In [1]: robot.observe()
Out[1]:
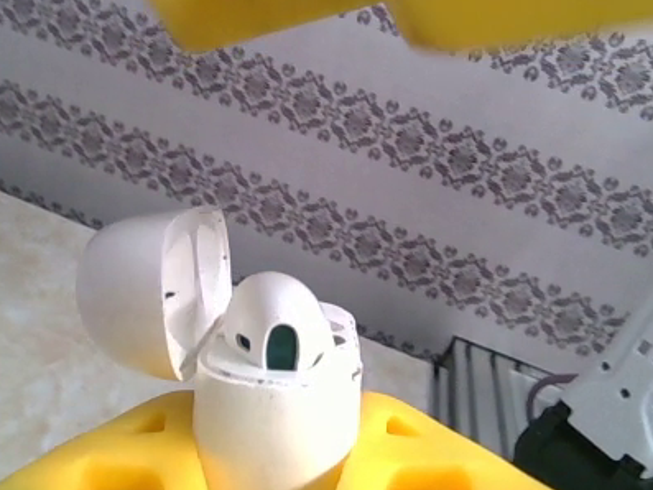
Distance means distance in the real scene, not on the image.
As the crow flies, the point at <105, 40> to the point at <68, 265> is 269mm.
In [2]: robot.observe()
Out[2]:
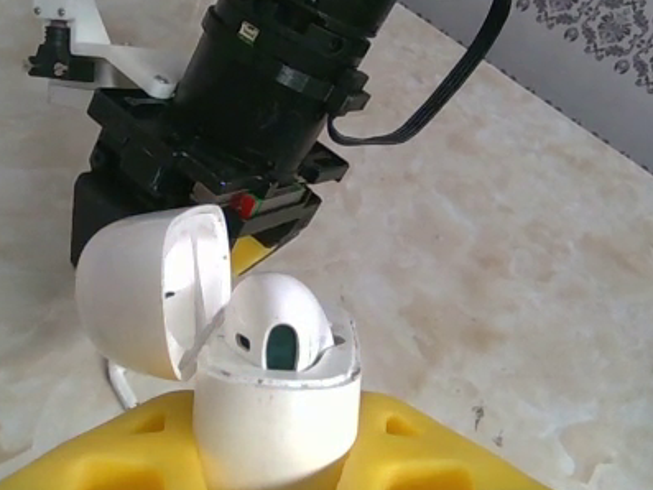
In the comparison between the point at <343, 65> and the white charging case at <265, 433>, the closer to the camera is the white charging case at <265, 433>.
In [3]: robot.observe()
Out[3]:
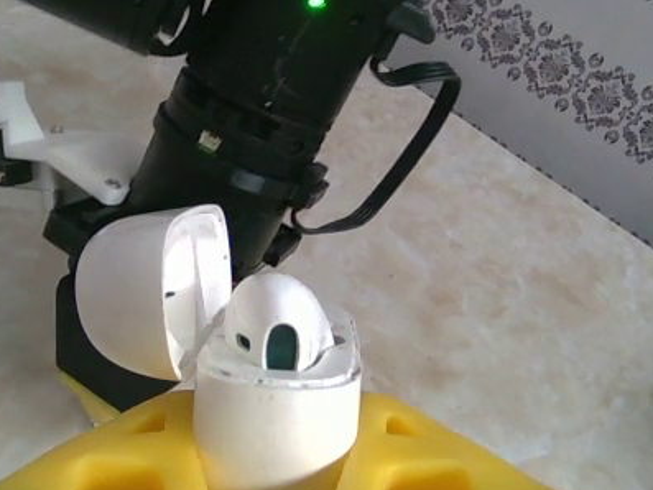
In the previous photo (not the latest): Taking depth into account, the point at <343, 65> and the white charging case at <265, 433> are 169mm apart.
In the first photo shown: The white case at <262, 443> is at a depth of 72mm.
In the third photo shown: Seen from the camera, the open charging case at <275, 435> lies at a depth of 72mm.
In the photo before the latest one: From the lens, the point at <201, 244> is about 92mm away.
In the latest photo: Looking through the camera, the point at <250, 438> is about 72mm away.
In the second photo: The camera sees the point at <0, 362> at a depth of 273mm.
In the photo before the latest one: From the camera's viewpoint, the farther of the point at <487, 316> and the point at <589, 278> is the point at <589, 278>.
